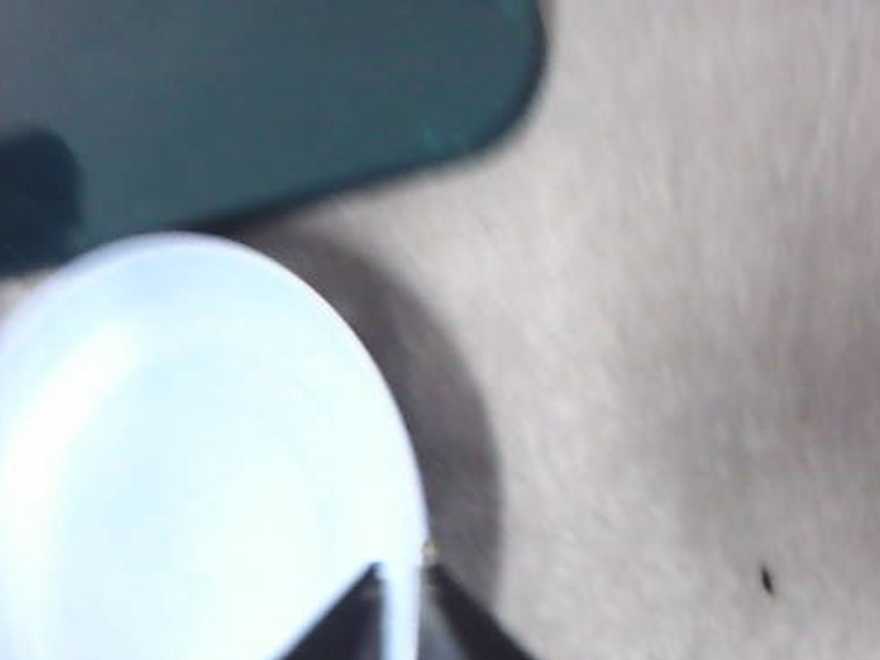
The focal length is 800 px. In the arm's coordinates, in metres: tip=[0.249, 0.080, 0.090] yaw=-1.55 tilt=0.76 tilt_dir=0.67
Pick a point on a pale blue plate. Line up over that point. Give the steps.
Pale blue plate: pixel (136, 517)
Where the gripper would land: (581, 615)
Gap right in the image: about -0.138 m
Gap up in the image: about 0.028 m
Image right, in the arm's axes = (cos(yaw), sin(yaw)) = (cos(-1.55), sin(-1.55)) = (0.021, -1.000)
Image up, in the arm's axes = (-sin(yaw), cos(yaw)) = (1.000, 0.021)
Move = gap right * image right + gap up * image up = -0.138 * (0.021, -1.000) + 0.028 * (1.000, 0.021) = (0.025, 0.139) m
New position = tip + move = (0.249, 0.080) + (0.025, 0.139) = (0.274, 0.219) m
Distance to move = sqrt(0.025^2 + 0.139^2) = 0.141 m
Lined up already (within 0.02 m)? 0.141 >= 0.02, so no
